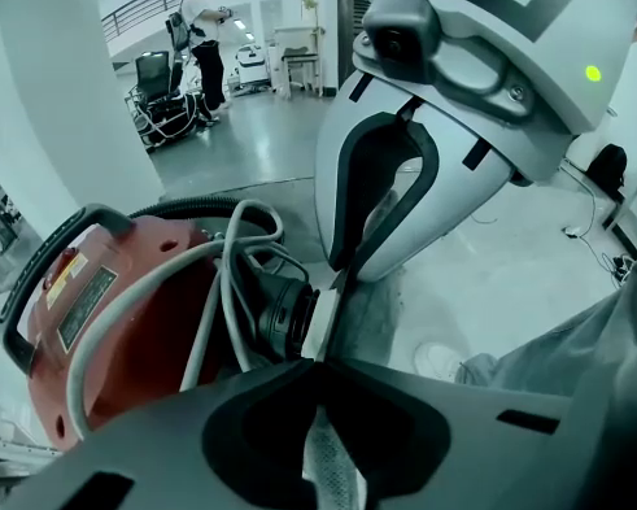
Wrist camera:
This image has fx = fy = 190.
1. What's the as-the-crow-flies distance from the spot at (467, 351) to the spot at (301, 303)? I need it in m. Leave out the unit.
0.565
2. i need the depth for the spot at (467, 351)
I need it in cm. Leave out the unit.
42.9
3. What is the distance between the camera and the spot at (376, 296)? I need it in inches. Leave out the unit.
5.2
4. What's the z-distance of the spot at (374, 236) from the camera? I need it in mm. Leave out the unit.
106
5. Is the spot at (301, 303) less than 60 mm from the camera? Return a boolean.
False
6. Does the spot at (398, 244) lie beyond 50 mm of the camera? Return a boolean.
True
